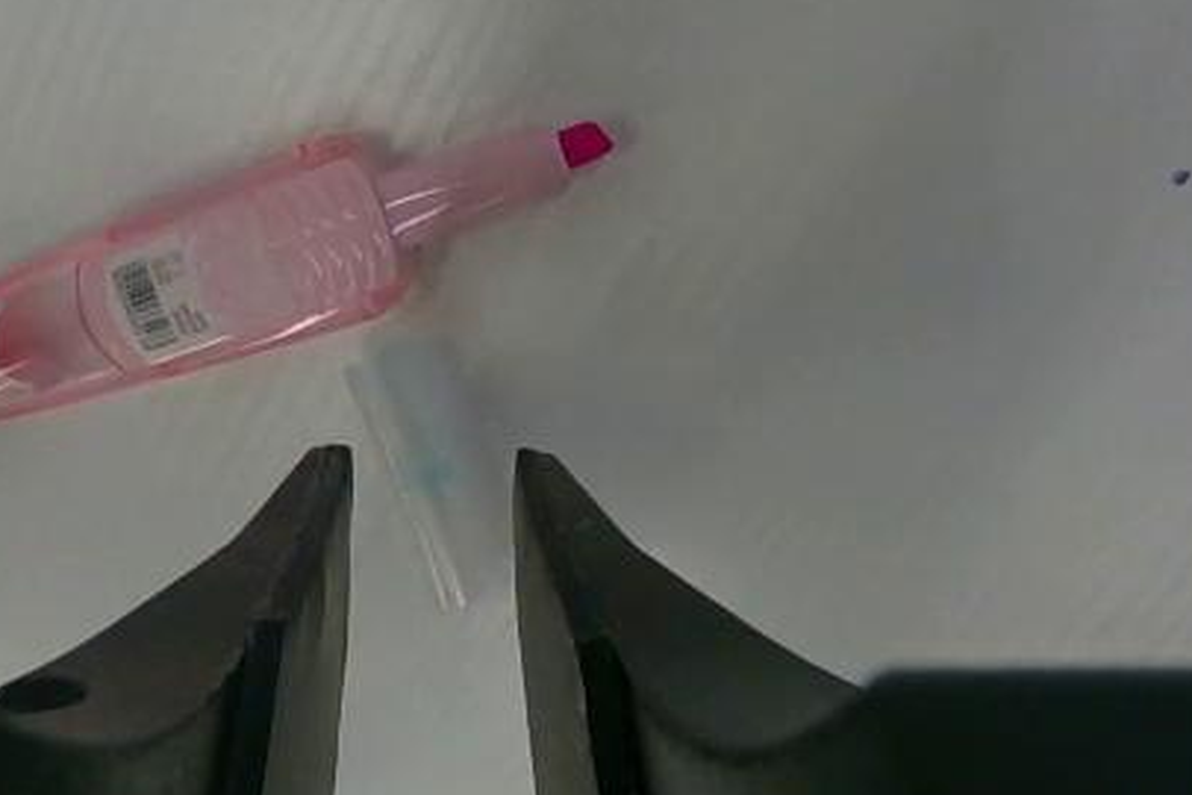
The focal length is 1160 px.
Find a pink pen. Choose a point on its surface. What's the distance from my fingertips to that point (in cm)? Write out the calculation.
Where the fingertips would meet: at (430, 472), depth ~ 14.9 cm
Pink pen: at (286, 251), depth ~ 16.0 cm
Forward = object depth - fingertip depth = 16.0 - 14.9 = 1.1 cm
Right of the fingertips ~ -2.0 cm
Down from the fingertips ~ -2.9 cm
Distance = sqrt(forward**2 + right**2 + down**2) = sqrt(1.1**2 + (-2.0)**2 + (-2.9)**2) = 3.7 cm
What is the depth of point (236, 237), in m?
0.16
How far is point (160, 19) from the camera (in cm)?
17.0
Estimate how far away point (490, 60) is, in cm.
15.8
